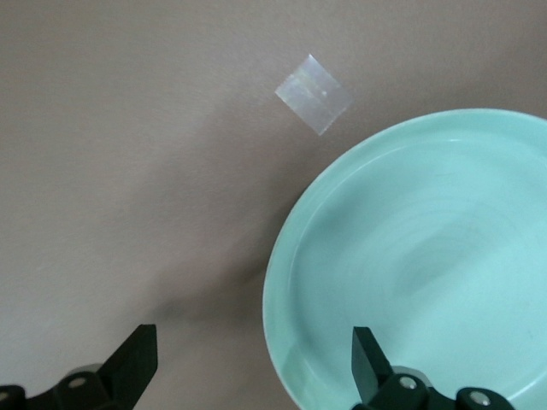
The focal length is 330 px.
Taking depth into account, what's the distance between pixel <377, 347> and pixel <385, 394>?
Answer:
about 30 millimetres
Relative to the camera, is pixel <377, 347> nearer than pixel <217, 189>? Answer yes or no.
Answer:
yes
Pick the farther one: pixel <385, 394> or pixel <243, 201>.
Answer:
pixel <243, 201>
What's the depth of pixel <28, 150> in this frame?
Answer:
about 161 millimetres
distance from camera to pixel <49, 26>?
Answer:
about 150 millimetres
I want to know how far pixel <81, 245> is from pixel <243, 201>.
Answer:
about 87 millimetres
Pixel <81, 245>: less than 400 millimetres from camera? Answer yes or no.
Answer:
yes
